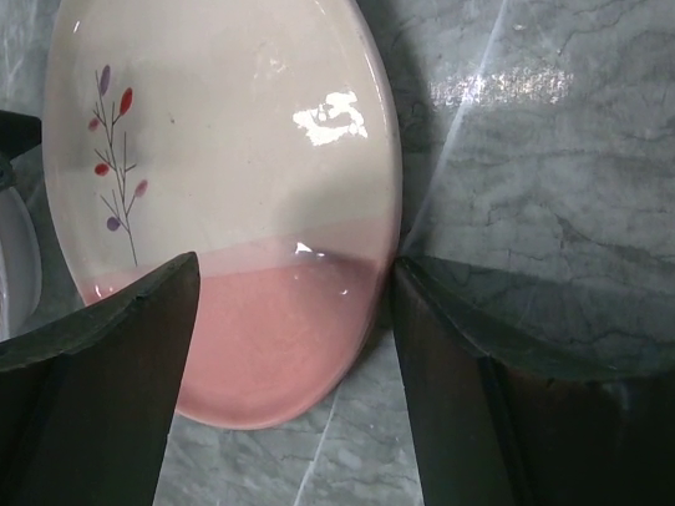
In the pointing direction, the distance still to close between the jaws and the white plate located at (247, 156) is 4 cm.
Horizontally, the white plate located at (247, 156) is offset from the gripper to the left.
